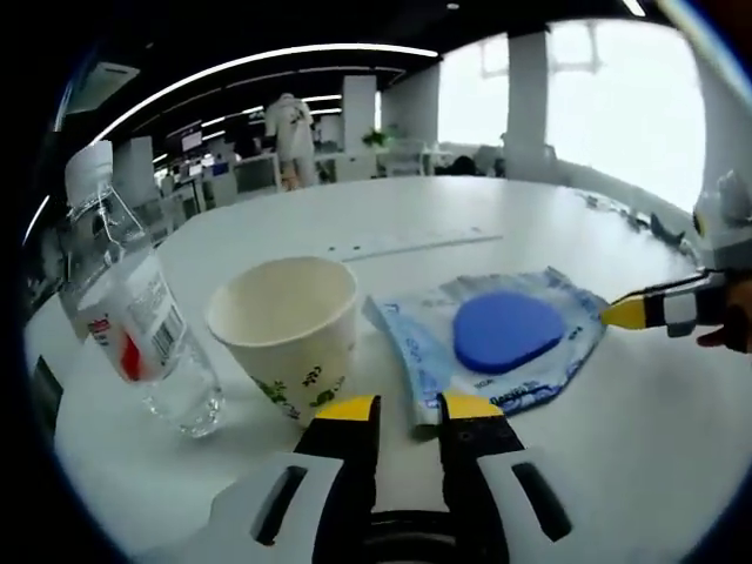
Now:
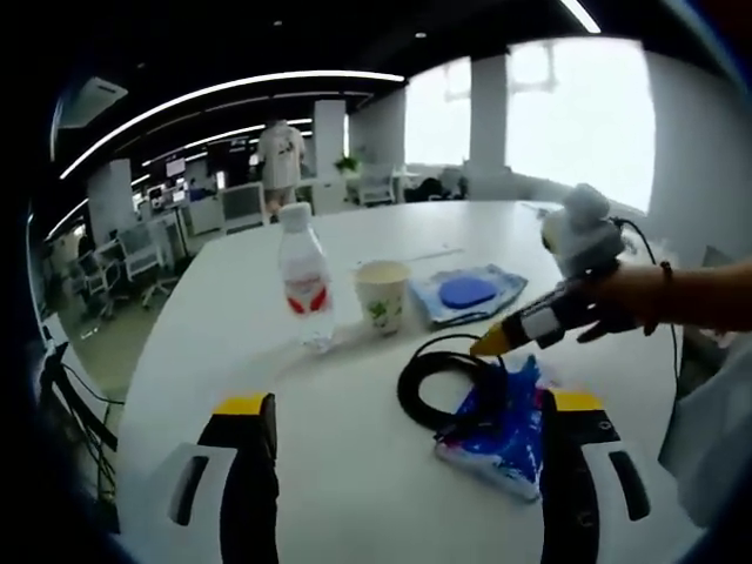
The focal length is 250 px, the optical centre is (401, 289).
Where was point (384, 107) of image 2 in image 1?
[417, 84]
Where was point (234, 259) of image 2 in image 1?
[197, 239]
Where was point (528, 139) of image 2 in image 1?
[570, 122]
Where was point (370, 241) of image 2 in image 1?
[365, 217]
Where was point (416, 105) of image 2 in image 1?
[450, 81]
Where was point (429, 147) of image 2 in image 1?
[464, 125]
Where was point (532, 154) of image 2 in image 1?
[574, 137]
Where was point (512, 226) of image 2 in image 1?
[564, 212]
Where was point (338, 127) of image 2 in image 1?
[370, 103]
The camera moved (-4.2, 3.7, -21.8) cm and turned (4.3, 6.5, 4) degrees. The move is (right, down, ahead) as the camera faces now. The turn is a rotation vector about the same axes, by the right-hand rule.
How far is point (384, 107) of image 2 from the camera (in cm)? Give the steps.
In image 1: (417, 84)
Lens distortion: too large to triangulate
Depth ~ 414.1 cm
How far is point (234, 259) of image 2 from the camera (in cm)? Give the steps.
In image 1: (197, 239)
Lens distortion: too large to triangulate
Depth ~ 58.0 cm
